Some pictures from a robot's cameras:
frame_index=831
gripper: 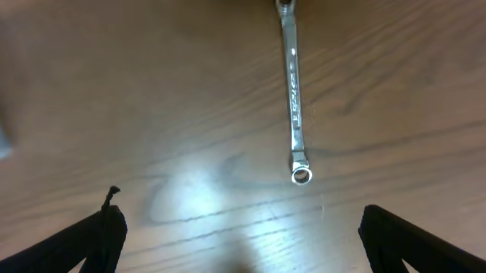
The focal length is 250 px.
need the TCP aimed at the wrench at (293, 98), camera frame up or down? Move the hand up.
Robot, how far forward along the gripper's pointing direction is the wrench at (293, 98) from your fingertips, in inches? 5.4 inches from the fingertips.
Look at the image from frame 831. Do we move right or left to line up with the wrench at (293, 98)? Should be right.
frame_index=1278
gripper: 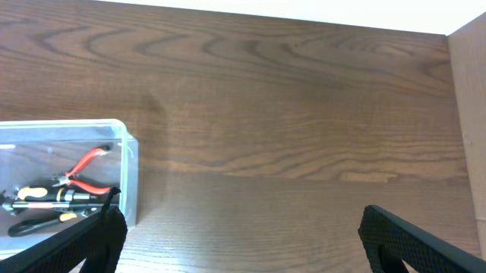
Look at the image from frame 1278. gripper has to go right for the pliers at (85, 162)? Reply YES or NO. NO
